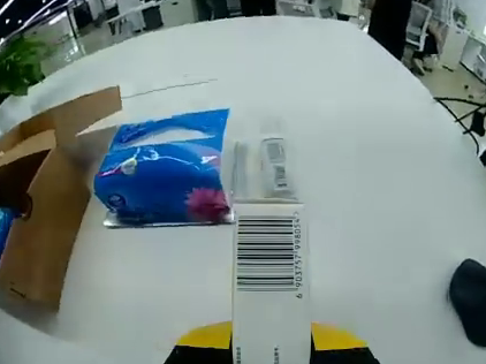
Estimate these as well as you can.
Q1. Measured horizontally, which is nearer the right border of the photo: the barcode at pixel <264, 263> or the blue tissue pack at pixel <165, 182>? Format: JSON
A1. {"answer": "the barcode"}

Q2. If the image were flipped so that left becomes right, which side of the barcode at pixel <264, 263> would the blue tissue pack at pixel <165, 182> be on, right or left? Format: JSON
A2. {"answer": "right"}

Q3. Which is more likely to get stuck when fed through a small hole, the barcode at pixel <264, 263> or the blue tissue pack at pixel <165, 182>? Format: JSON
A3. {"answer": "the blue tissue pack"}

